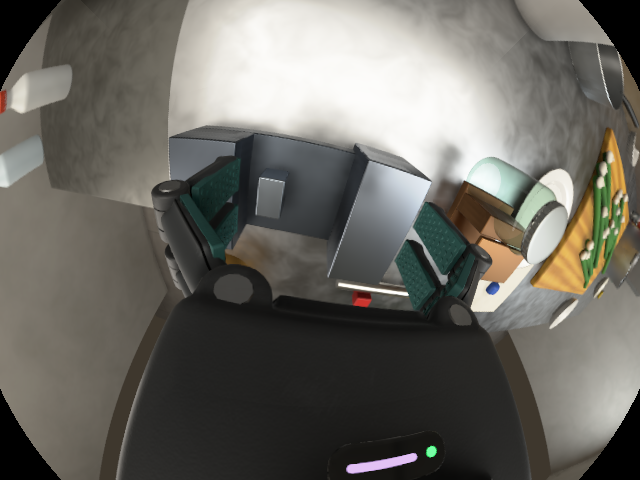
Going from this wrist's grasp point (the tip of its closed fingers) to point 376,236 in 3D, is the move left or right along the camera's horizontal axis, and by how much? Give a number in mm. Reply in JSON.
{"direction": "right", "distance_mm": 55}

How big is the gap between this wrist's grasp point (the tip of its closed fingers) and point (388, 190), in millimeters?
92

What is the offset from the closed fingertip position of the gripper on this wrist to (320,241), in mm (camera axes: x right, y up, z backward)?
(-4, -18, -211)

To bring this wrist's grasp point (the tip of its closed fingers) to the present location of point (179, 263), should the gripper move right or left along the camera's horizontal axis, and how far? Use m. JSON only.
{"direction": "left", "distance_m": 0.045}

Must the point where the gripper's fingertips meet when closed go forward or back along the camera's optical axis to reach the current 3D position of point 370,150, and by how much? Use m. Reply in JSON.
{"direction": "forward", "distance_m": 0.092}

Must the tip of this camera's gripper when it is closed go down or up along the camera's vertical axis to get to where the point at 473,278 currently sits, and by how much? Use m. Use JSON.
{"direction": "down", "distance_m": 0.030}

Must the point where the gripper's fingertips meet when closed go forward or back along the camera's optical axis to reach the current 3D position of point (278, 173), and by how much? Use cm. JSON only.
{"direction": "forward", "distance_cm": 10.5}

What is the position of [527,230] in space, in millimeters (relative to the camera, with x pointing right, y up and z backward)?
(228, 10, -154)

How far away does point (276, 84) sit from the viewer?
0.20 m

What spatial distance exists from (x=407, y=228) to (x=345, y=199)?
0.08 metres

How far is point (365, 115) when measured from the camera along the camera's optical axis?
22.6 centimetres

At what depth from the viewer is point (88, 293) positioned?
0.73 meters

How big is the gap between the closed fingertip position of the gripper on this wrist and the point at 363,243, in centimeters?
11.0

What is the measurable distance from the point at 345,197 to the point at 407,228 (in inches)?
3.13

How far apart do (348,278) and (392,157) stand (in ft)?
0.51

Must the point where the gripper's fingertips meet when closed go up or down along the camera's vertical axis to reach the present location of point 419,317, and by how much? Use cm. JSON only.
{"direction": "down", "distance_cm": 3.5}

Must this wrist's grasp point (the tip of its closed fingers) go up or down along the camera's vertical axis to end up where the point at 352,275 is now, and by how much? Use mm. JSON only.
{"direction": "down", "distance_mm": 59}

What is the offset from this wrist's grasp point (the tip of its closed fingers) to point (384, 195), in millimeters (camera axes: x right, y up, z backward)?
(56, 27, -66)

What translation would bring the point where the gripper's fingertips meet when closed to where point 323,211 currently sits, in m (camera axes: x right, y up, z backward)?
(-0.001, 0.022, -0.151)

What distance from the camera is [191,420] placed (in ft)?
0.06
